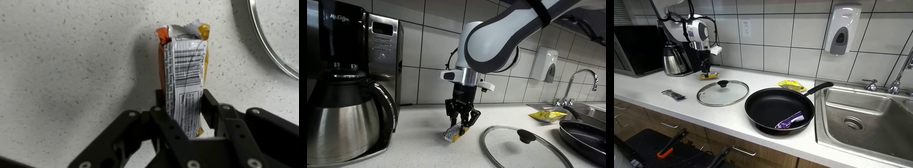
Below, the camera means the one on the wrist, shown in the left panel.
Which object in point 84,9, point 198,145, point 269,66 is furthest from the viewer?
point 269,66

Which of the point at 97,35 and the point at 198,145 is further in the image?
the point at 97,35

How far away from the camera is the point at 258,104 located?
0.214 meters

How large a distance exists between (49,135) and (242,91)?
0.253 meters

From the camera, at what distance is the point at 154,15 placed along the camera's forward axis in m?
0.176

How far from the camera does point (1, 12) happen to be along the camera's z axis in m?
0.174

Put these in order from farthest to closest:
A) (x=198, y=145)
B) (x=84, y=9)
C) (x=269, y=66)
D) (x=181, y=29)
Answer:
(x=269, y=66) > (x=84, y=9) > (x=181, y=29) > (x=198, y=145)

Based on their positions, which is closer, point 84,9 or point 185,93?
point 185,93

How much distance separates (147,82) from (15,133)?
0.623 feet

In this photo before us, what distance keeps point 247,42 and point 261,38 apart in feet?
0.050

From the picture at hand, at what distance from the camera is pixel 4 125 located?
22.2 centimetres

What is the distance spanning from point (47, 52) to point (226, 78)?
20.5 centimetres

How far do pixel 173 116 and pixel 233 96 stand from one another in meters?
0.100

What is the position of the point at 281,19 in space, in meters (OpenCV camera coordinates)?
(0.136, -0.067, 0.179)

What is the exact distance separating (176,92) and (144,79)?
0.213 ft

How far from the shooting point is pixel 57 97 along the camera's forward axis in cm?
20.8

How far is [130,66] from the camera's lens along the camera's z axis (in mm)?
195

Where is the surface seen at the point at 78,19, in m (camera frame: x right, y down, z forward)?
(-0.074, -0.067, 0.177)

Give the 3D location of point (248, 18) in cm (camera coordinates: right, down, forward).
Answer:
(10.2, -6.8, 17.8)

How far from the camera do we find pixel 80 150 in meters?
0.236

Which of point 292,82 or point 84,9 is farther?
point 292,82

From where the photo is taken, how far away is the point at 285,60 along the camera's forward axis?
19.4 centimetres

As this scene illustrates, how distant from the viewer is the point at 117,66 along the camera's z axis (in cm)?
19.5
